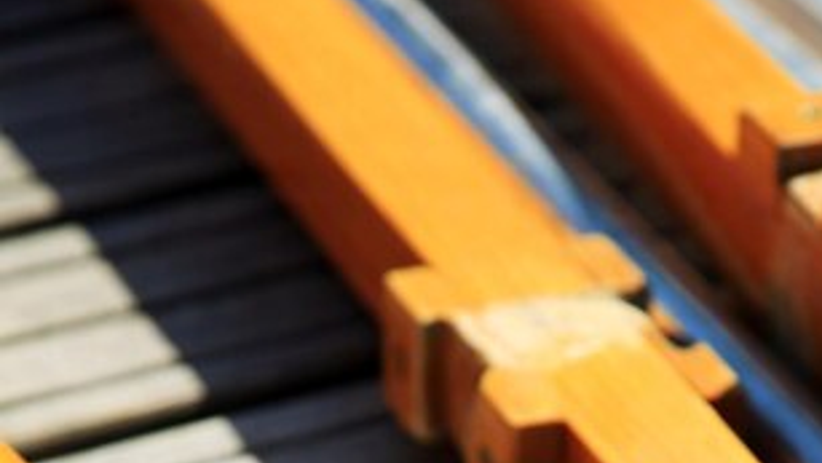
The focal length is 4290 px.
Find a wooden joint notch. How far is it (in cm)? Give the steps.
Position in the image: (512, 365)
Edges: (386, 367), (726, 365)
Span in the image = sqrt((726 - 386)**2 + (367 - 365)**2) = 340 px
Physical span ~ 8.6 cm
Depth = focal length * physical span / span in the image = 4290 * 8.6 / 340 = 108.5 cm
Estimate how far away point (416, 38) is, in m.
1.225
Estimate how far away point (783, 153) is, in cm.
109.4
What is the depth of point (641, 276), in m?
1.108
